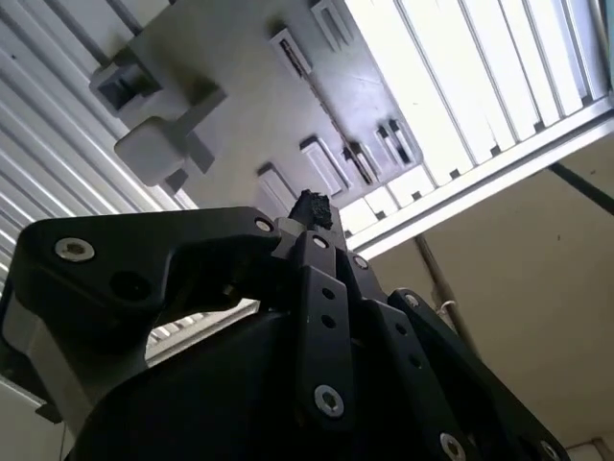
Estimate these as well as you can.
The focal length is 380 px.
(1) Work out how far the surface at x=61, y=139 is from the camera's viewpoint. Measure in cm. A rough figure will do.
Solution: 34 cm, roughly.
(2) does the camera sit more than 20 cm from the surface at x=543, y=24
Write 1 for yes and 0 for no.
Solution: 1
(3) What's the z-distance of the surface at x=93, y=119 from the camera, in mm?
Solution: The camera is 334 mm from the surface at x=93, y=119.
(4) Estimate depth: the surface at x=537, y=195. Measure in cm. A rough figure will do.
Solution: Somewhere near 125 cm.
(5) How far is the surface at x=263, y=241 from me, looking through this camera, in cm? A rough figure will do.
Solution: Depth: 10 cm.
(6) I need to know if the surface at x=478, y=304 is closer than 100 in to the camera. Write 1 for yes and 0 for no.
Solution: 1
